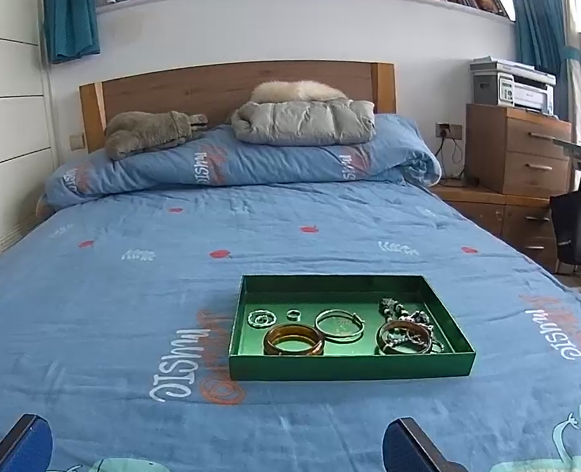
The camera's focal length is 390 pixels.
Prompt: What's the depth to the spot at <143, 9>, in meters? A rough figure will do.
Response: 1.67 m from the camera.

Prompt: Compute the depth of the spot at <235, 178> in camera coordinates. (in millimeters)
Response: Approximately 1428 mm.

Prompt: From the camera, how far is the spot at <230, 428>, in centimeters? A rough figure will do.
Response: 35 cm from the camera.

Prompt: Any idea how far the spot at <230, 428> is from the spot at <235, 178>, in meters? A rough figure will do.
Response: Estimated: 1.16 m.

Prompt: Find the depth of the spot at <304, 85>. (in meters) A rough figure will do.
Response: Roughly 1.58 m from the viewpoint.

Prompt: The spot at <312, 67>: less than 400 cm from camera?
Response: Yep.

